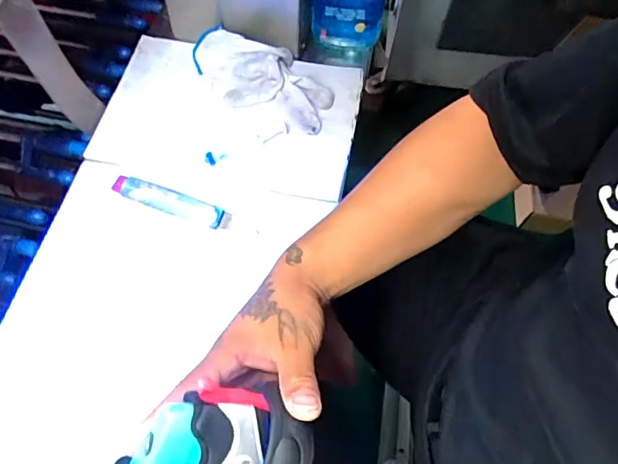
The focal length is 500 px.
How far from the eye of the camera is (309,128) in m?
0.580

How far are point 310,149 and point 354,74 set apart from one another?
0.414 feet

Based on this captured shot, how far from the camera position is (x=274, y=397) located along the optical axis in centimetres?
32.7

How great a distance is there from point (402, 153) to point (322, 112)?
206mm

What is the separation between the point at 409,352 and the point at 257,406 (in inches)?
12.15

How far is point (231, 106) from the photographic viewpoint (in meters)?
0.592

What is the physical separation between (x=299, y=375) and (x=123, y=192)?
313 millimetres

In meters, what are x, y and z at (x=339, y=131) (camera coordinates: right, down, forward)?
(0.036, -0.119, 0.586)

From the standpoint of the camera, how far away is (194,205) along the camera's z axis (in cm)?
52.5

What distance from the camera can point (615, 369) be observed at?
25.9 centimetres

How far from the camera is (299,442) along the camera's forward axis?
31.4cm

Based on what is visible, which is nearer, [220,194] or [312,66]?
[220,194]

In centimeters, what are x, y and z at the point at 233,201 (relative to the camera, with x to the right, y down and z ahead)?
(-8.1, -3.3, 53.0)

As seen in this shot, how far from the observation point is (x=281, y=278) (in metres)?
0.384

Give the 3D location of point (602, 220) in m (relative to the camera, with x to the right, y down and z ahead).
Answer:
(0.166, -0.007, 0.287)

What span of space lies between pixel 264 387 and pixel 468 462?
16.7 cm

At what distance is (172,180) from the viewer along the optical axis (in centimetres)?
54.2

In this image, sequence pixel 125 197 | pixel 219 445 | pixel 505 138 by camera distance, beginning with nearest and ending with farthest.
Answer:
1. pixel 219 445
2. pixel 505 138
3. pixel 125 197

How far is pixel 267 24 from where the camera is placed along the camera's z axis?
612 mm

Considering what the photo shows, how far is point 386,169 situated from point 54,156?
43.2 centimetres

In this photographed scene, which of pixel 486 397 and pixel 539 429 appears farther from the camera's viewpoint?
pixel 486 397

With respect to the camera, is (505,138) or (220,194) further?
(220,194)

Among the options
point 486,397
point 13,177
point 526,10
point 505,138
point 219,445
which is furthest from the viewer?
point 526,10
